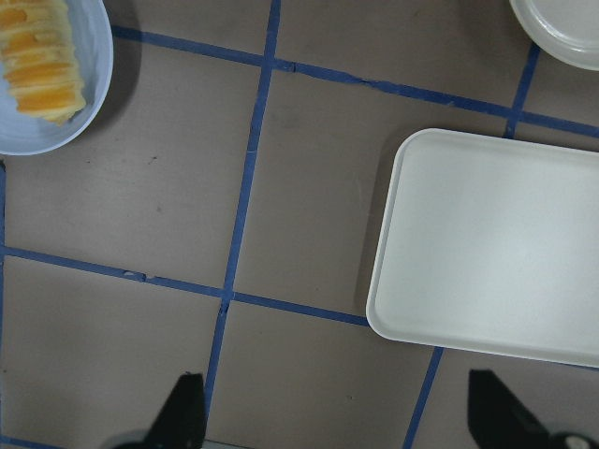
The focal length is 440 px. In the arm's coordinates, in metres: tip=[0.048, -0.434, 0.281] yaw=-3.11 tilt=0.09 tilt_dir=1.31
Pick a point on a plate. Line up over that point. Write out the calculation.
Plate: pixel (25, 135)
Spot straight below the gripper: (321, 225)
Error right in the image ≈ -0.284 m
Error up in the image ≈ 0.096 m
Image right, in the arm's axes = (cos(yaw), sin(yaw)) = (cos(-3.11), sin(-3.11)) = (-1.000, -0.032)
Image up, in the arm's axes = (-sin(yaw), cos(yaw)) = (0.032, -1.000)
Move = error right × image right + error up × image up = -0.284 × (-1.000, -0.032) + 0.096 × (0.032, -1.000) = (0.287, -0.087) m
New position = tip + move = (0.048, -0.434) + (0.287, -0.087) = (0.335, -0.521) m
Distance to move = √(0.287² + (-0.087)²) = 0.300 m
Lined up already (within 0.02 m)? 0.300 ≥ 0.02, so no
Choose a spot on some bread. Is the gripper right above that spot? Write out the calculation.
Bread: pixel (38, 60)
Spot straight below the gripper: (321, 225)
Error right in the image ≈ -0.237 m
Error up in the image ≈ 0.158 m
Image right, in the arm's axes = (cos(yaw), sin(yaw)) = (cos(-3.11), sin(-3.11)) = (-1.000, -0.032)
Image up, in the arm's axes = (-sin(yaw), cos(yaw)) = (0.032, -1.000)
Move = error right × image right + error up × image up = -0.237 × (-1.000, -0.032) + 0.158 × (0.032, -1.000) = (0.242, -0.150) m
New position = tip + move = (0.048, -0.434) + (0.242, -0.150) = (0.290, -0.584) m
Distance to move = √(0.242² + (-0.150)²) = 0.285 m
Lined up (within 0.02 m)? 0.285 ≥ 0.02, so no
